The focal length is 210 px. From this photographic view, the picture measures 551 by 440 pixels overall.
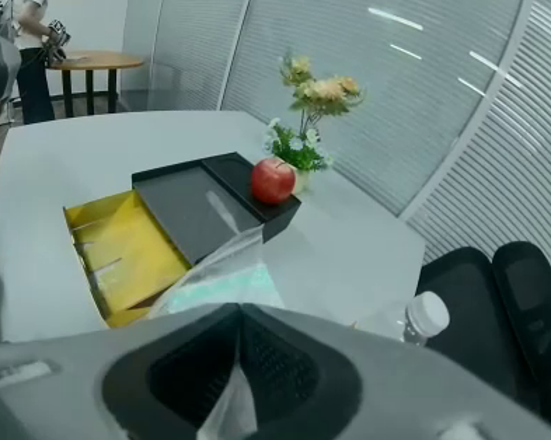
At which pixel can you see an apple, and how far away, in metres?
(274, 180), 0.343 metres

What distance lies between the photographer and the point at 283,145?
0.517 metres

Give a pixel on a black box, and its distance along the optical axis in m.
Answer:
(206, 205), 0.341 m

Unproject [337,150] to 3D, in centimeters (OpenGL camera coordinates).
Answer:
(26.0, 28.2, -84.7)

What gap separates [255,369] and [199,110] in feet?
5.085

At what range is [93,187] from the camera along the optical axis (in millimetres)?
330

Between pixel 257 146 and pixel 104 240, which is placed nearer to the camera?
pixel 104 240

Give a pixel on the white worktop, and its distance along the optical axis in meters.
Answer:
[58, 167], 0.314 meters

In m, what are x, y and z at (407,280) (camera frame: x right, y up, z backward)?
(0.340, -0.159, -0.513)

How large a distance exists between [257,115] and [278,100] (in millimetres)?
153

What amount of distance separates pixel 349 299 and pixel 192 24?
177.9 centimetres

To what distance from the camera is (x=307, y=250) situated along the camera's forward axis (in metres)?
0.456

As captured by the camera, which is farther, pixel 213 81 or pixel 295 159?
pixel 213 81

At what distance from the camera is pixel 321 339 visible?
0.073m

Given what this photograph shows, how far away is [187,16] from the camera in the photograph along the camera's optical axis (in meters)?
1.038

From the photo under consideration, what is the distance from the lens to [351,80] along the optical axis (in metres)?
0.464

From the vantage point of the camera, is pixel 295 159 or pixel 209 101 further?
pixel 209 101

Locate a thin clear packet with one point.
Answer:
(219,280)

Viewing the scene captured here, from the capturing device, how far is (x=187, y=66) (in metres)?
1.221

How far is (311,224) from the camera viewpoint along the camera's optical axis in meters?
0.528

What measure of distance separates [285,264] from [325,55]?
82.9cm
